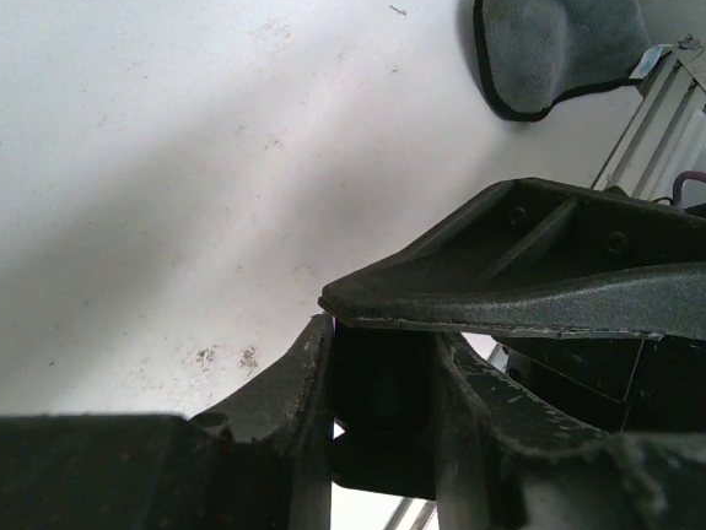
1. Distance from camera: which is greater, the point at (107, 287) or the point at (418, 247)?
point at (107, 287)
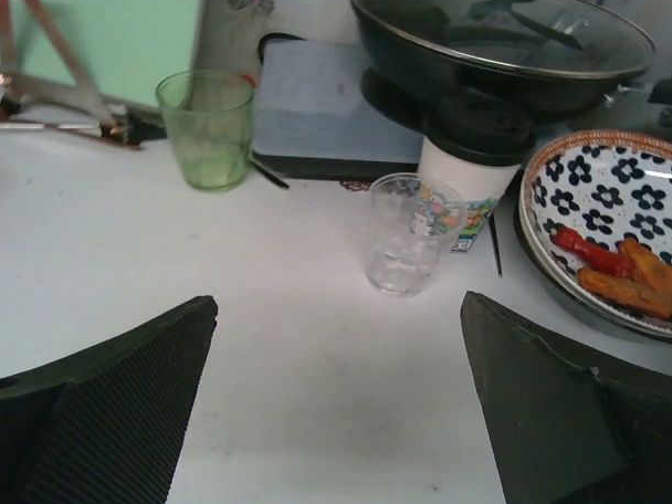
2. Distance from camera: which is greater, the point at (354, 376) or the point at (259, 46)?
point at (259, 46)
